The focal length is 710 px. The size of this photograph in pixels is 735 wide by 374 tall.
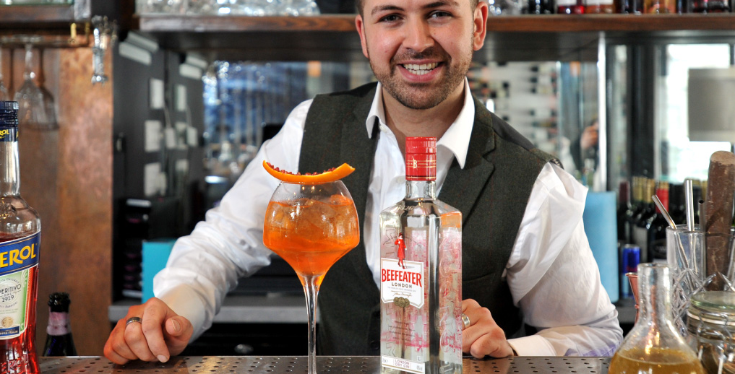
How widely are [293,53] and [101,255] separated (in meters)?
0.94

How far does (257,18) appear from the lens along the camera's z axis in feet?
6.76

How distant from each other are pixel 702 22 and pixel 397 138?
3.62 ft

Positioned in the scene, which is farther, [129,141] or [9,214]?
[129,141]

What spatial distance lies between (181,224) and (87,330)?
56 centimetres

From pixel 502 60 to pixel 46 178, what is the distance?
1.54 meters

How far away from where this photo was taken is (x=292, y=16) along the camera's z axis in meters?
2.06

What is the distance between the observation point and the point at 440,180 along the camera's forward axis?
146 cm

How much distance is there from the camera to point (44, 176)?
2.11 metres

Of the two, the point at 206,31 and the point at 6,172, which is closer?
the point at 6,172

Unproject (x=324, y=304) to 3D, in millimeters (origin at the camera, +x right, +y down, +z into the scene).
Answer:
(-93, 252, 1535)

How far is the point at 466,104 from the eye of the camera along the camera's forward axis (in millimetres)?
1461

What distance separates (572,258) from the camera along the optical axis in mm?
1344

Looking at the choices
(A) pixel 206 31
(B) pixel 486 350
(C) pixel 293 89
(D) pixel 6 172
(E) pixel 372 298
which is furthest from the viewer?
(C) pixel 293 89

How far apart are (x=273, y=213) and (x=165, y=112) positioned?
1.85 meters

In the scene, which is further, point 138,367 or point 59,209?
point 59,209

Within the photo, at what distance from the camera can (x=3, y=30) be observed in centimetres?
208

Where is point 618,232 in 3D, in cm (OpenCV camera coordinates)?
(82, 15, 232)

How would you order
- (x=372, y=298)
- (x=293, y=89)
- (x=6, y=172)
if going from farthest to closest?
(x=293, y=89)
(x=372, y=298)
(x=6, y=172)

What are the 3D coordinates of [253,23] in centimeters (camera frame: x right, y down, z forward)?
(-33, -47, 206)

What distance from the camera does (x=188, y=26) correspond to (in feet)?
6.81

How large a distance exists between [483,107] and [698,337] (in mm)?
889

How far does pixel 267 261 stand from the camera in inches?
59.9
